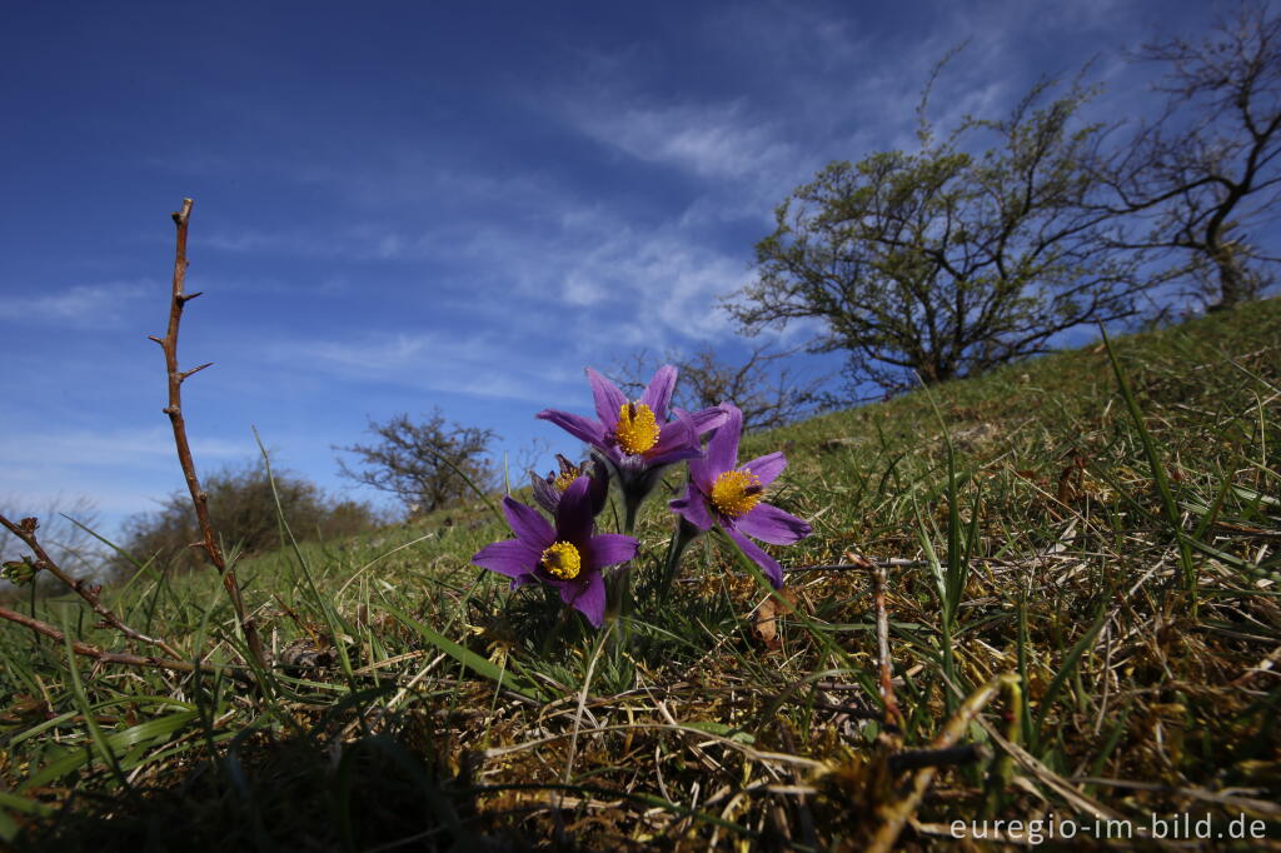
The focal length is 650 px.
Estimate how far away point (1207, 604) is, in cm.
23.7
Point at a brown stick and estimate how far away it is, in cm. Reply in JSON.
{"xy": [182, 433], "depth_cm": 25.2}
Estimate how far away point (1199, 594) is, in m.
0.241
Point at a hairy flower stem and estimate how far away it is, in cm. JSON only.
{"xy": [676, 554], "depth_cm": 26.3}
